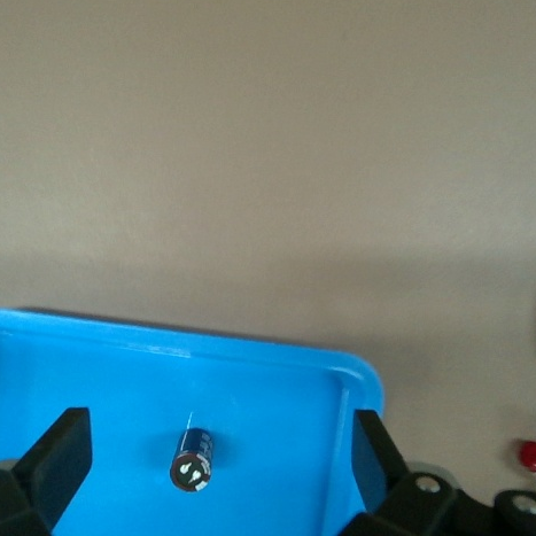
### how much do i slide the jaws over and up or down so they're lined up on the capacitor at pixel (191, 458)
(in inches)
left 1.3, down 3.6

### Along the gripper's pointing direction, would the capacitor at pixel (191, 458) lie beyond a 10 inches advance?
no

